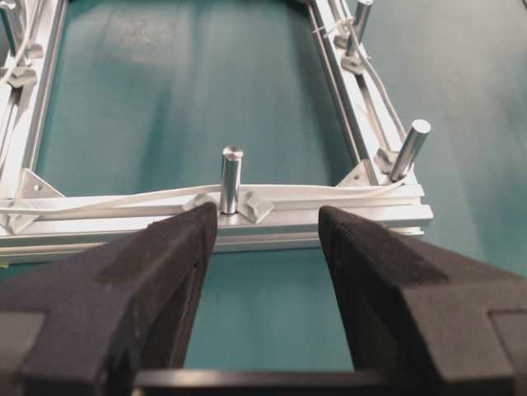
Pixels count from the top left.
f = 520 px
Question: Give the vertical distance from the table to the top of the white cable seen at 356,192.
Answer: 2.9 cm.

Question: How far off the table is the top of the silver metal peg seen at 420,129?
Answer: 7.9 cm.

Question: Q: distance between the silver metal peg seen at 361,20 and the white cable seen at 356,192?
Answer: 16.3 cm.

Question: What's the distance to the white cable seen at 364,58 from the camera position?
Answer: 45.4 cm.

